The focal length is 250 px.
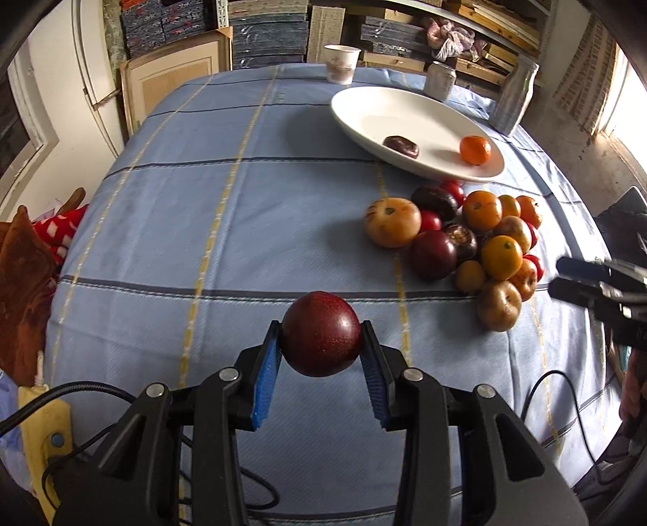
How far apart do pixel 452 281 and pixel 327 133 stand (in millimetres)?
236

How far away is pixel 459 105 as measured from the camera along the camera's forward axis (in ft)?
1.447

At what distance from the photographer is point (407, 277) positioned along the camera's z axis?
7.62 inches

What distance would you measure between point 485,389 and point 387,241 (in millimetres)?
139

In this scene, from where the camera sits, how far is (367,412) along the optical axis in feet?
0.464

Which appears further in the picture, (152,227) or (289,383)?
(152,227)

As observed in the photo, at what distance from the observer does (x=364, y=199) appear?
0.766 feet

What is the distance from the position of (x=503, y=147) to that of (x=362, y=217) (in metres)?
0.403

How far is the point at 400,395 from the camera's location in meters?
0.071

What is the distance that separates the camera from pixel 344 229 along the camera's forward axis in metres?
0.214

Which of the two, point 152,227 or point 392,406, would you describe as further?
point 152,227

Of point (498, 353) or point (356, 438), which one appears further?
point (498, 353)

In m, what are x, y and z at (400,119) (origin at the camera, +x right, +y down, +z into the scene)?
(0.125, -0.227, 0.322)

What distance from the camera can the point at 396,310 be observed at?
0.179m

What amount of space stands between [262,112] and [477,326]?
39.2 cm

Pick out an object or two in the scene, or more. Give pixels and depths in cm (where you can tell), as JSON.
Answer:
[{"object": "dark red plum", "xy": [322, 334], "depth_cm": 10.2}, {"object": "brown cushion", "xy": [24, 275]}, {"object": "orange", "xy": [475, 150], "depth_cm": 24.8}, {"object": "dark fruit", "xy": [401, 146], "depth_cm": 23.8}, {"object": "white plate", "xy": [404, 109], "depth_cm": 34.0}, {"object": "tall ribbed bottle", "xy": [514, 99]}]

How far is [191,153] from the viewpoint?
263 mm

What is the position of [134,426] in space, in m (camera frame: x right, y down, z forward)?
(-0.056, 0.048, 0.047)
